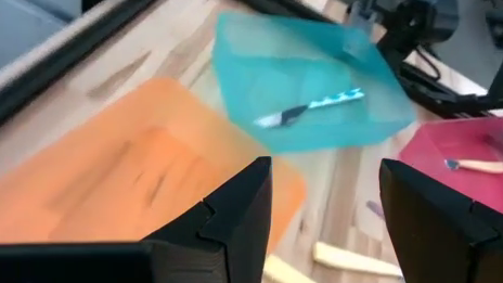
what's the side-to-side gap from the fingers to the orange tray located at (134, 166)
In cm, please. Left by 16.7 centimetres
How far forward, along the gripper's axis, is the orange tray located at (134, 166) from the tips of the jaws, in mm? 207 millimetres
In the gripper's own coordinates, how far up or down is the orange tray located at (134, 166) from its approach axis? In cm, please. Down by 11.2 centimetres
